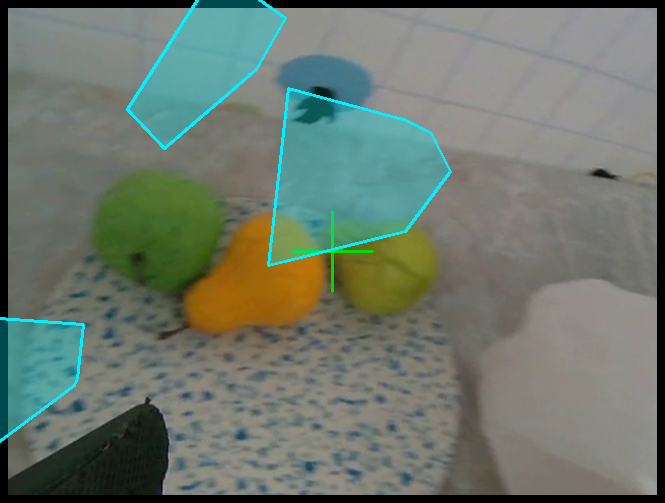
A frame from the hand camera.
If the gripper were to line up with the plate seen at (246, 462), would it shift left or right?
Left
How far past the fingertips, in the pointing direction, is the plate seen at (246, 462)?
13.8cm
